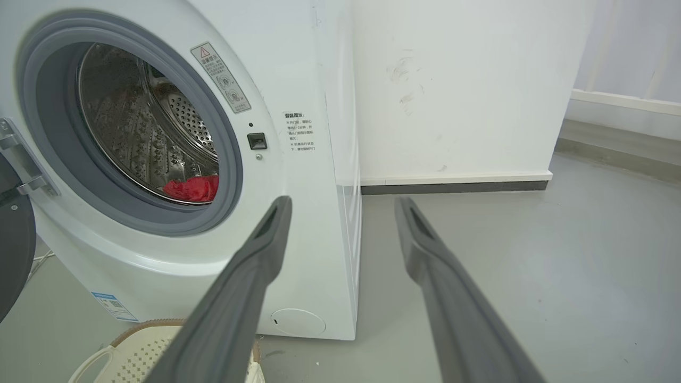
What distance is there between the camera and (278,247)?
0.090 m

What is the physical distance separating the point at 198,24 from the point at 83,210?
0.424 metres

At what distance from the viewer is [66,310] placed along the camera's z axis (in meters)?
0.719

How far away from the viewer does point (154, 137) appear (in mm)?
714

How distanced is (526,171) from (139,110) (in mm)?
1235

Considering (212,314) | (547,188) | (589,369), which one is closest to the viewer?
(212,314)

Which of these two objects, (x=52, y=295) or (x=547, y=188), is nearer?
(x=52, y=295)

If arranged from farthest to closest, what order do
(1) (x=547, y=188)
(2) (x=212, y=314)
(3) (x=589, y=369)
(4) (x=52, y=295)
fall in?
(1) (x=547, y=188) > (4) (x=52, y=295) > (3) (x=589, y=369) > (2) (x=212, y=314)

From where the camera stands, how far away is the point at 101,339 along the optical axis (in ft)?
2.083

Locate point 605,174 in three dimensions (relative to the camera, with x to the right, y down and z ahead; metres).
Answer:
(1.065, -0.053, 0.995)

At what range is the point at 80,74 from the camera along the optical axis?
408mm

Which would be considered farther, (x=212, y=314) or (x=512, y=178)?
(x=512, y=178)

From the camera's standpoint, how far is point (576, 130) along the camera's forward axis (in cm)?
120.4

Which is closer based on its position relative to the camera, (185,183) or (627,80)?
(185,183)

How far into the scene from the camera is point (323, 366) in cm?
54.1

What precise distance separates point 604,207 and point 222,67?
1.186 meters

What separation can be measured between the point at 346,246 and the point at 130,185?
443mm

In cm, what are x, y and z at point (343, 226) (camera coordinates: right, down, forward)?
(0.8, 5.9, 39.7)

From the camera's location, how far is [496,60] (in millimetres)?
758

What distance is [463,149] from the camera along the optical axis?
90.8cm

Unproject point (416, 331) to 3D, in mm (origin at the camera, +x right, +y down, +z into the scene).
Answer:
(176, 324, 582)

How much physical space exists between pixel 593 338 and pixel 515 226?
0.362 metres

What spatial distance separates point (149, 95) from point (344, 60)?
58.5 cm
